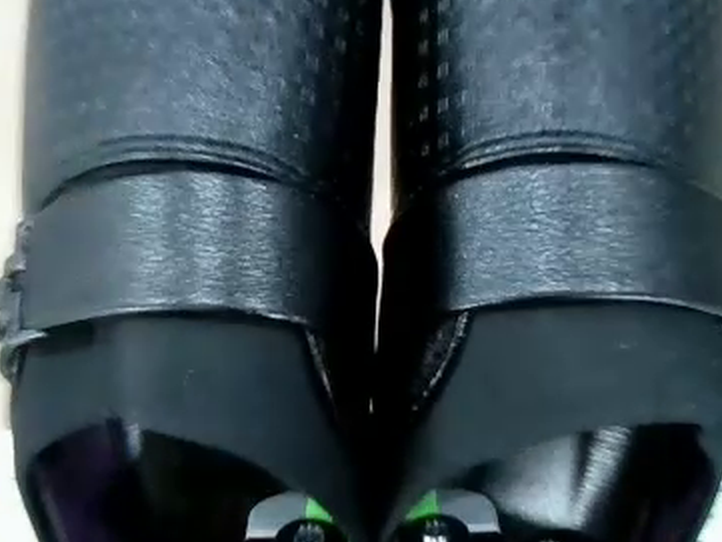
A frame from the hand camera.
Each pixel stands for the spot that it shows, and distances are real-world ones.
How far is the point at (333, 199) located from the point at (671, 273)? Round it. Roughly 2 inches.
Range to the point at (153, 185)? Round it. Somewhere near 4 inches.
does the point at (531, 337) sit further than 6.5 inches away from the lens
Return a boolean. false
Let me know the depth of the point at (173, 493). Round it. Looks like 5 inches.
